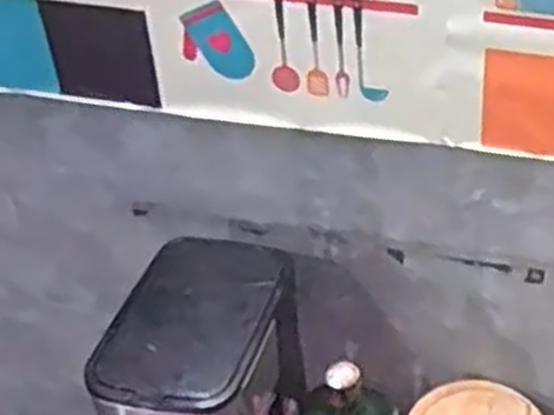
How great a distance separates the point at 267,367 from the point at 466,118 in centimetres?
29.1

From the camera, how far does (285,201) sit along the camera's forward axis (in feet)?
3.10

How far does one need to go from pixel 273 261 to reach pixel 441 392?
0.25 meters

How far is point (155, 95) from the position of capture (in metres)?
0.91

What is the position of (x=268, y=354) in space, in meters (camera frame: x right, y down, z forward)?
(-0.003, 0.132, 0.869)

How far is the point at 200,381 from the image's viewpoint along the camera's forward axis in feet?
2.75

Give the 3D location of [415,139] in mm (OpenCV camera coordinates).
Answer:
(129, -63, 850)

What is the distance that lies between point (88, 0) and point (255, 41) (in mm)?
152

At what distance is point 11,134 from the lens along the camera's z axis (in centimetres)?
101.3

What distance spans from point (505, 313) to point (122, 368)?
1.218 ft

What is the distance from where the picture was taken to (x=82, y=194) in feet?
3.41

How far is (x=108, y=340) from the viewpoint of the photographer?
85.1 centimetres

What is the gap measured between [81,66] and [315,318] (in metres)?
0.35

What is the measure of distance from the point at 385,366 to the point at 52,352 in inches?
16.82

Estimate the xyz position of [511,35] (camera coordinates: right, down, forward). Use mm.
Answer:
(194, -144, 748)

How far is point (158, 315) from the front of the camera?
0.85 metres

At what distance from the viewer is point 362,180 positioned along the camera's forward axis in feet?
2.93

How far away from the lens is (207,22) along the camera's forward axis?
84.2 centimetres
